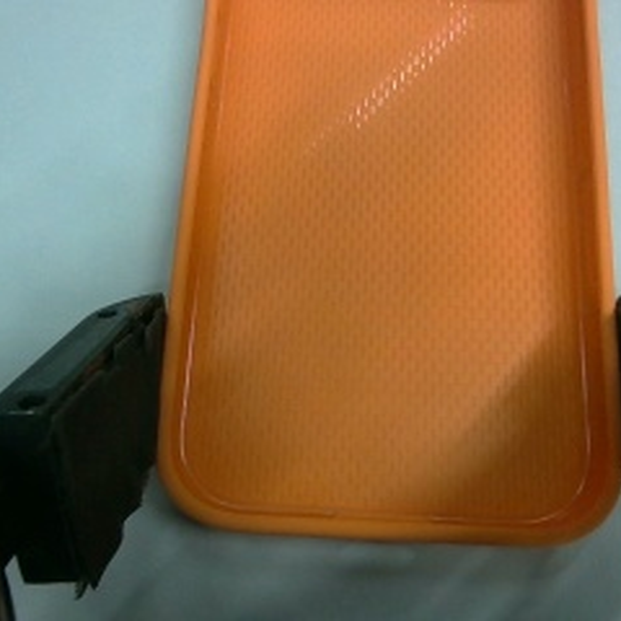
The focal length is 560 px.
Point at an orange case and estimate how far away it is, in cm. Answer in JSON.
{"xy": [392, 384], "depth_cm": 9.0}
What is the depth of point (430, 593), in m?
0.091
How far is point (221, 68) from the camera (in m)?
0.103
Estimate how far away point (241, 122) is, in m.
0.101
